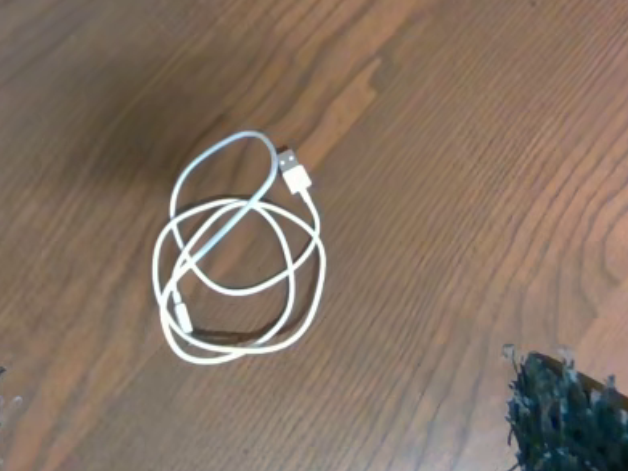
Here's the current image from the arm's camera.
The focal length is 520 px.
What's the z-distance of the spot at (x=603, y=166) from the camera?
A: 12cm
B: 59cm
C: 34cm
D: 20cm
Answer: C
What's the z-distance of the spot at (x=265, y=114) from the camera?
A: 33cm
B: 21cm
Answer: A
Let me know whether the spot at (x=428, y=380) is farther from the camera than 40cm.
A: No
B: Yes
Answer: A
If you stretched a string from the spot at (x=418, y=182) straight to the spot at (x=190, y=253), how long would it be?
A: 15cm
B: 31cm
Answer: A
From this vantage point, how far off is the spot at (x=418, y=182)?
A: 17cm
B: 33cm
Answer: B
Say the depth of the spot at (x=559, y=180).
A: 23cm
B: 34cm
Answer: B
